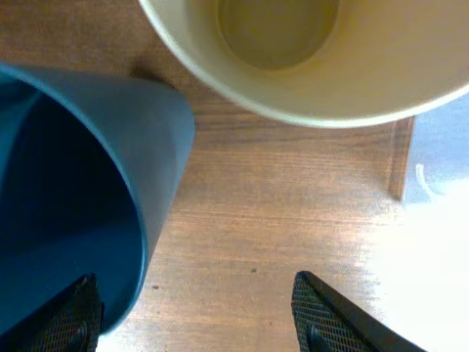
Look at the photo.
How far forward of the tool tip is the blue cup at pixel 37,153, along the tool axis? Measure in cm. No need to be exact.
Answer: 8 cm.
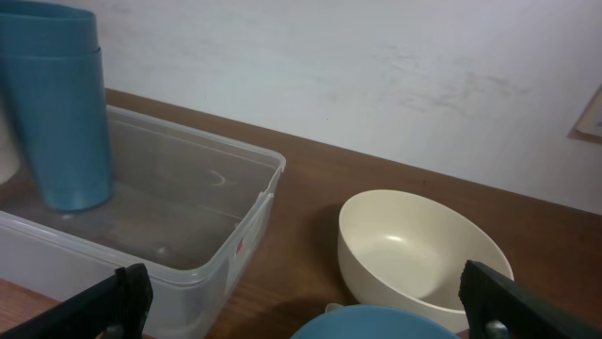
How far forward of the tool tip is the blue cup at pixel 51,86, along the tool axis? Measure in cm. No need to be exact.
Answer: 20 cm.
